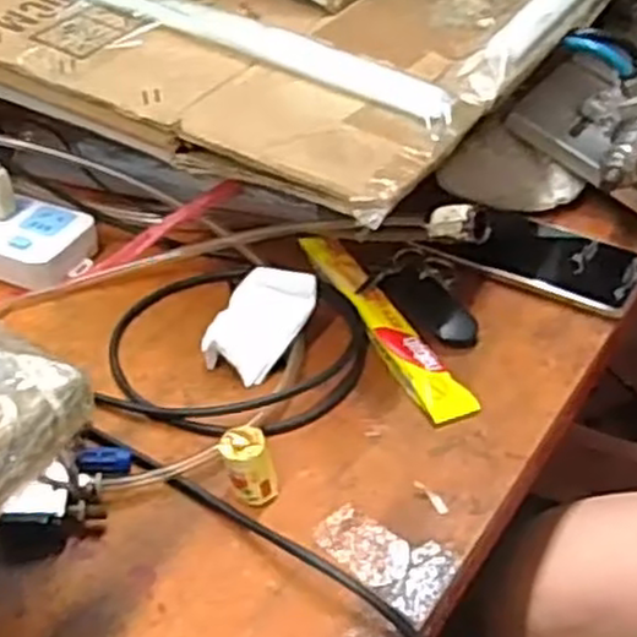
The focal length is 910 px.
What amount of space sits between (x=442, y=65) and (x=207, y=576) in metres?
0.374

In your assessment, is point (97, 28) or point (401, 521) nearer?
point (401, 521)

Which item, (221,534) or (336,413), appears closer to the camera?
(221,534)

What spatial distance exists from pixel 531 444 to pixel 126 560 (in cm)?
24.2

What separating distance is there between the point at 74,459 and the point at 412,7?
0.429 m

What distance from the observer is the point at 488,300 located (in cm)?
64.8

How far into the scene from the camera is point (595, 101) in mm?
737

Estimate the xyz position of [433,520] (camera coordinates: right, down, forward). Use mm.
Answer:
(62, 109, 496)

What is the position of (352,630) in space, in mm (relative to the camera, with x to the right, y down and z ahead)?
(16, 153, 444)

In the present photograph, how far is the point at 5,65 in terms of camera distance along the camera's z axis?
2.051 ft

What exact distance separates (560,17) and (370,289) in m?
0.247

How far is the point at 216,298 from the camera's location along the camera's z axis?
25.91 inches

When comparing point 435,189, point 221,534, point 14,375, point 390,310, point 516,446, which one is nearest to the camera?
point 14,375

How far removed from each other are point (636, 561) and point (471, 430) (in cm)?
14.3

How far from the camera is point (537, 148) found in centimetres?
72.0

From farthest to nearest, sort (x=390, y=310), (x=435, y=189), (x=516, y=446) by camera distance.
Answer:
(x=435, y=189) > (x=390, y=310) > (x=516, y=446)

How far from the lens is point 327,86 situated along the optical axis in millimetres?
608

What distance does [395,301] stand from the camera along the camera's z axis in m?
0.627

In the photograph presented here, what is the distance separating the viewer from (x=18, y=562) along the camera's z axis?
1.541 feet

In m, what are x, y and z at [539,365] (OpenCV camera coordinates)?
(0.141, 0.030, 0.590)

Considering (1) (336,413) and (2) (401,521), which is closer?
(2) (401,521)

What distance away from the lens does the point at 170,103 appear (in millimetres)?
590

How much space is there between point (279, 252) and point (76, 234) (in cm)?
15.2
